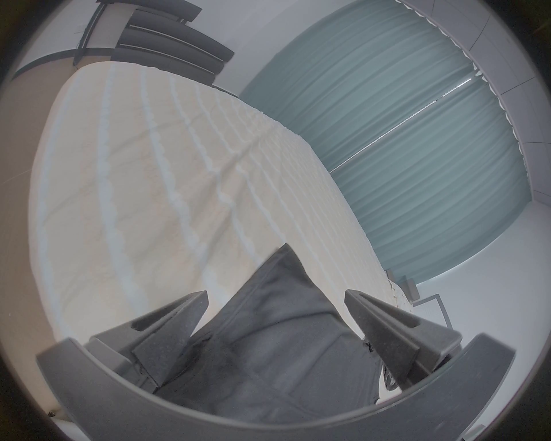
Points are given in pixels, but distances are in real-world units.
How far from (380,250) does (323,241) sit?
4.951ft

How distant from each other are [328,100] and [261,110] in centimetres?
85.6

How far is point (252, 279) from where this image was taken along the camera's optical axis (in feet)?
0.60

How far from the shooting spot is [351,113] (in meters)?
1.21

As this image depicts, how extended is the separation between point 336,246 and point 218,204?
41.0 centimetres

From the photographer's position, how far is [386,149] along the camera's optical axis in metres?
1.16

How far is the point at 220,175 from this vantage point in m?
0.23

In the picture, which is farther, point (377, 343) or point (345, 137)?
point (345, 137)

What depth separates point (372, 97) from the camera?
104.6 cm

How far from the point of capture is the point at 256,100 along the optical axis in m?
1.63

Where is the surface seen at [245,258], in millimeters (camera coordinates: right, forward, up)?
(-40, 197, -52)

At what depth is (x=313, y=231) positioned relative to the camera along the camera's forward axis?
0.39 meters

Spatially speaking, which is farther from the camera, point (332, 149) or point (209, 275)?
point (332, 149)

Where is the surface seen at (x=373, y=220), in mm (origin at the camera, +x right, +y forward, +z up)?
(1050, 1412, 8)

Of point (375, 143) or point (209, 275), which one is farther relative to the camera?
point (375, 143)

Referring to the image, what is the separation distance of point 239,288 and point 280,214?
180 millimetres

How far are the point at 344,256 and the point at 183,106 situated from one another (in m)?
0.63

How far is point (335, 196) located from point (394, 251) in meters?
1.21

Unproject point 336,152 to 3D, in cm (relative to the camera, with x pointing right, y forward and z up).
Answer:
(63.9, 140.6, 70.8)

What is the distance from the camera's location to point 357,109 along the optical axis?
1167mm

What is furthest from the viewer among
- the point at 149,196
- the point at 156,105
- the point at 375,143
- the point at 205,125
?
the point at 375,143

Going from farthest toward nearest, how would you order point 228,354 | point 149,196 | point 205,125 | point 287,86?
point 287,86, point 205,125, point 149,196, point 228,354

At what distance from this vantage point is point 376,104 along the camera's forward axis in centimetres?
105.3
